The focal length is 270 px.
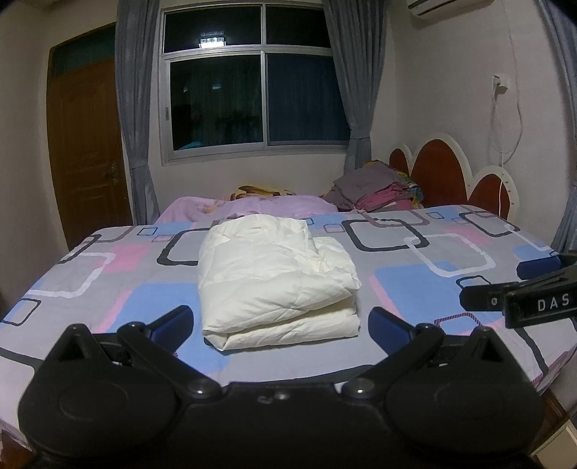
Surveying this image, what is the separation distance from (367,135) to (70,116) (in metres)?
2.623

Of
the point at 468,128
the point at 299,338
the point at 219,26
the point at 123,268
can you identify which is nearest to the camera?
the point at 299,338

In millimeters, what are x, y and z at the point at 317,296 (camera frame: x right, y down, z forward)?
(49, 72, 382)

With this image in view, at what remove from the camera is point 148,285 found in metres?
0.558

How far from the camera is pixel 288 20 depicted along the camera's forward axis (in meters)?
1.706

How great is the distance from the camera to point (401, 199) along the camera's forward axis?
1690 mm

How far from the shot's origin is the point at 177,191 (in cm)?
206.4

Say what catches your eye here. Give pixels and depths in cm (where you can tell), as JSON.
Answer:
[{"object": "wooden door", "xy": [87, 144], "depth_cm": 167.4}, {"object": "patterned bed sheet", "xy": [415, 289], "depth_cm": 53.1}, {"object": "cream padded garment", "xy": [274, 278], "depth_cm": 40.3}, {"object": "pink blanket", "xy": [249, 207]}, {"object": "red headboard", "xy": [440, 173], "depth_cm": 158.2}]

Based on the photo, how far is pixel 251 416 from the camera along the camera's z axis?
0.164 feet

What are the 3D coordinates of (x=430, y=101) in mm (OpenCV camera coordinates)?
(1116, -1104, 1595)

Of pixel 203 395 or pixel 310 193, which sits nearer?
pixel 203 395

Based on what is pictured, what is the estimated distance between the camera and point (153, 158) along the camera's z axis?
193.2 centimetres

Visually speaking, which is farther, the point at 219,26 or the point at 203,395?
the point at 219,26

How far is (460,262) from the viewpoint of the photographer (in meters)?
0.626

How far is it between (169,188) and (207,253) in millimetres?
1786

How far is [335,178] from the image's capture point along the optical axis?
2.273m

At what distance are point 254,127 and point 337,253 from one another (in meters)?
1.873

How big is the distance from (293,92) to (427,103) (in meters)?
1.101
